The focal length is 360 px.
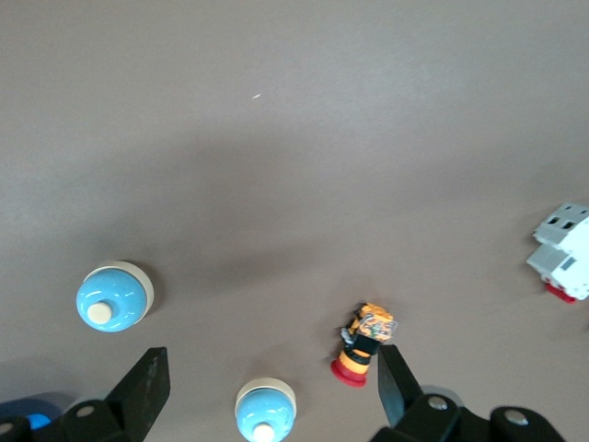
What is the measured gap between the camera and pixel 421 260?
348 millimetres

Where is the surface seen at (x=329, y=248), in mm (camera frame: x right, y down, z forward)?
(31, 25, 341)

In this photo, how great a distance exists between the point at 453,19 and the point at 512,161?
0.14m

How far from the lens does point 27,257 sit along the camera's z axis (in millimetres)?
332

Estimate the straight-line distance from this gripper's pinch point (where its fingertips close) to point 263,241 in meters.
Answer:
0.18

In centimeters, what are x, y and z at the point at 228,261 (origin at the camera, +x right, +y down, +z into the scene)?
(-6.5, 3.8, 34.1)

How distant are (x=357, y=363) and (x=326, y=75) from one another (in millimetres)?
265

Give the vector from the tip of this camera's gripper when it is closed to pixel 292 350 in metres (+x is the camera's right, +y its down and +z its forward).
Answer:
(0.006, 0.072, 0.204)

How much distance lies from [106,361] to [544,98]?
490 millimetres

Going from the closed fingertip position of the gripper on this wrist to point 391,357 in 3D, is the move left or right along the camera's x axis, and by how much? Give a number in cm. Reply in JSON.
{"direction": "right", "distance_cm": 4.6}

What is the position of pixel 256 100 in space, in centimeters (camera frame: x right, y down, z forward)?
(-3.5, -10.5, 30.6)

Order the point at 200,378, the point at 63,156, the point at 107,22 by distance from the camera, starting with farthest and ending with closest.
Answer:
the point at 200,378
the point at 63,156
the point at 107,22

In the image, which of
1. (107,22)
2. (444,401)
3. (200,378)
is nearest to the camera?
(444,401)

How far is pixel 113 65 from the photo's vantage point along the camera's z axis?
0.967ft

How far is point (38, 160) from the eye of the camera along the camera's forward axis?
1.020ft

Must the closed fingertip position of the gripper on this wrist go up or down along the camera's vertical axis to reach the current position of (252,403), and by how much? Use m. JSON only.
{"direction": "down", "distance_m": 0.119}

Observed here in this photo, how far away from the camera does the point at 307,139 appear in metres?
0.32

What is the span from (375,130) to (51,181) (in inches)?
11.56

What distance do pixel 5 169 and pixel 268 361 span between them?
303 millimetres

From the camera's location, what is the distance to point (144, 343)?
1.180ft

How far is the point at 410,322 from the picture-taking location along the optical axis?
365 millimetres

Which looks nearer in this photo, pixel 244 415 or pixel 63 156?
pixel 63 156

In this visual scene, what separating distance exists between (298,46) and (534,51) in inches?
8.00

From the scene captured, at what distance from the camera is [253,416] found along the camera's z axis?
34.3 cm

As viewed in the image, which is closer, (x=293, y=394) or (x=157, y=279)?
(x=157, y=279)

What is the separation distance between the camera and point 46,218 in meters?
0.32
